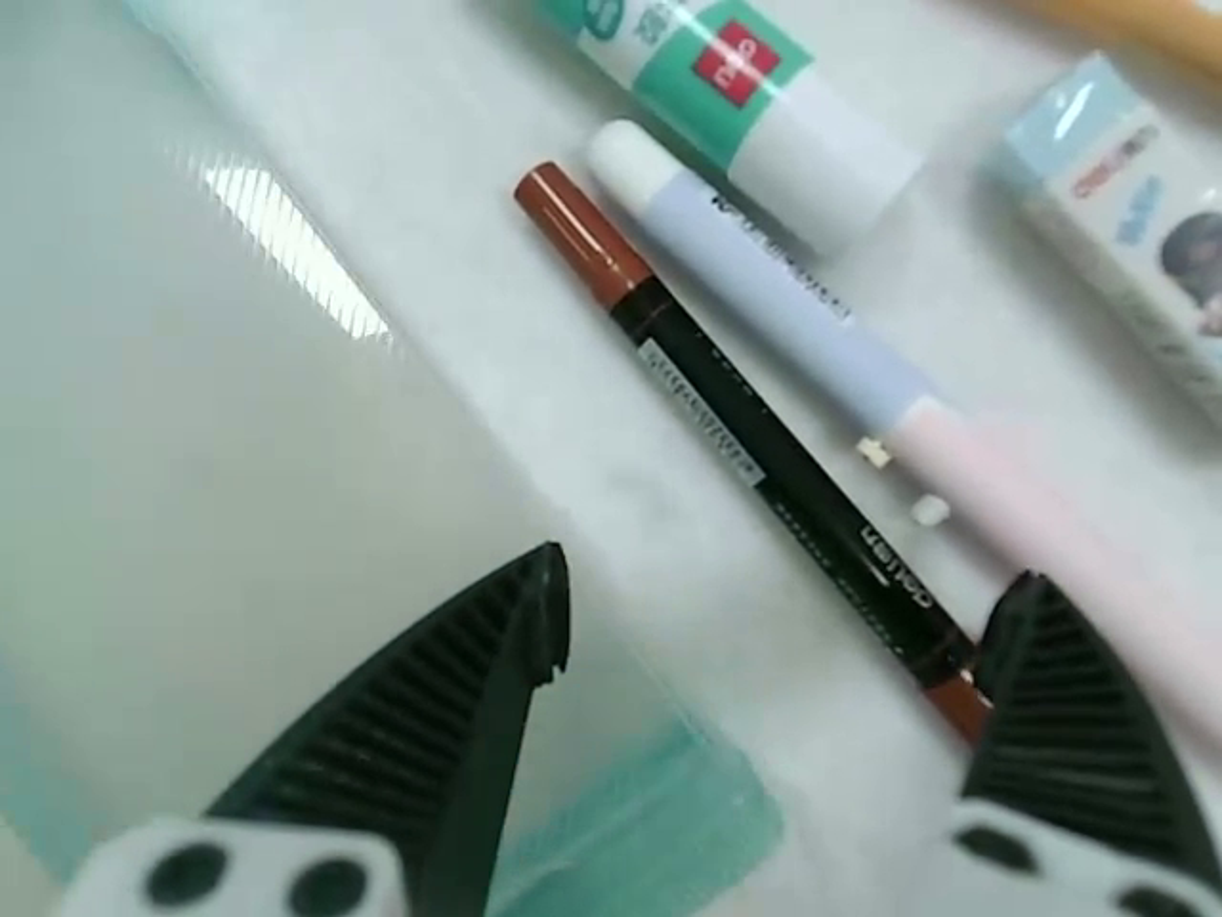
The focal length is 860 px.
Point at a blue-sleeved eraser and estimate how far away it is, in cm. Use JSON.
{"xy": [1127, 191], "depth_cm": 12.7}
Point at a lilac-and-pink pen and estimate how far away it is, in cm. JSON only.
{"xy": [802, 308], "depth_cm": 13.8}
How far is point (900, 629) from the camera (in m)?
0.138
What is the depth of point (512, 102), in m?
0.150
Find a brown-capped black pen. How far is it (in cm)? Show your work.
Pixel: (745, 440)
Opposite edges: (735, 471), (785, 427)
Size in the image = √((785 − 735)² + (471 − 427)²) = 67 px
True size ≈ 1.1 cm
Depth = focal length × true size ÷ size in the image = 860 × 1.1 ÷ 67 = 14.1 cm
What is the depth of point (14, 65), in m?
0.169
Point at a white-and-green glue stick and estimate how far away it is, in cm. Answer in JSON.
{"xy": [736, 86], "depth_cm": 13.5}
